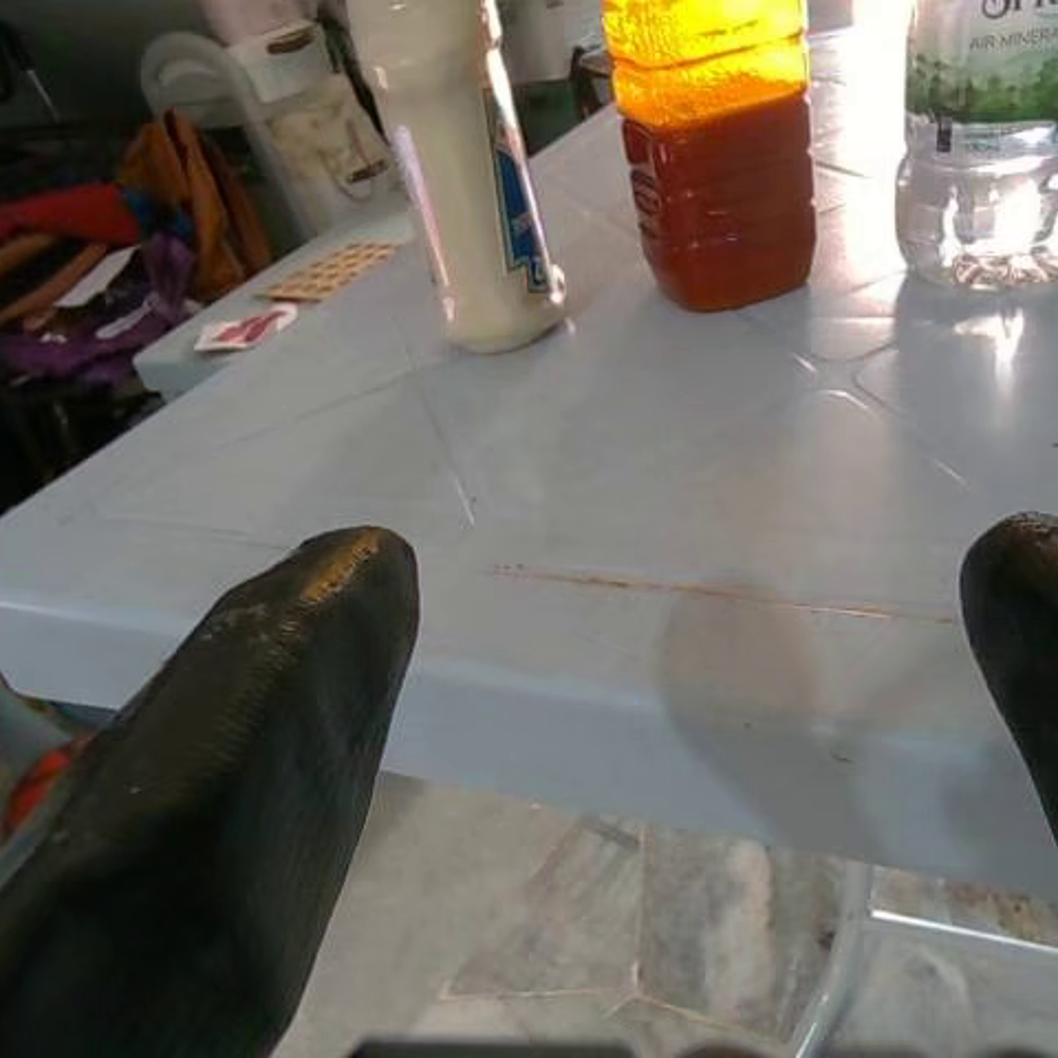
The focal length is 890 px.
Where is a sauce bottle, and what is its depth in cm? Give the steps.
Position in the image: (710, 71)
Edge pixels: (627, 157), (807, 147)
Size in the image = √((807 − 627)² + (157 − 147)²) = 180 px
Actual size ≈ 5.8 cm
Depth = focal length × actual size / size in the image = 890 × 5.8 / 180 = 28.7 cm
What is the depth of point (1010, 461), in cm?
20.9
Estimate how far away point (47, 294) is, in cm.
129.7
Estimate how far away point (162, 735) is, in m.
0.06
